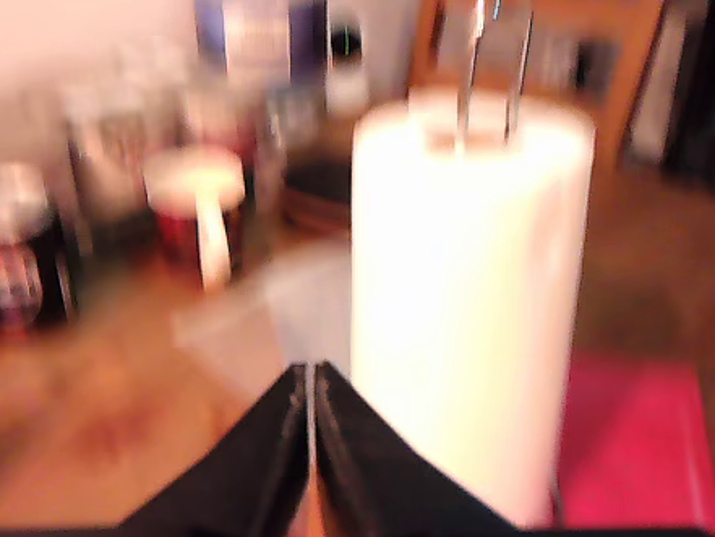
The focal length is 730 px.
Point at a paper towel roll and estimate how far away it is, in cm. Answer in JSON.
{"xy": [466, 237], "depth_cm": 28.9}
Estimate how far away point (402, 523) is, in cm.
7.9
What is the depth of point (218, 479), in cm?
9.0
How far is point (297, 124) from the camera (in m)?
0.873
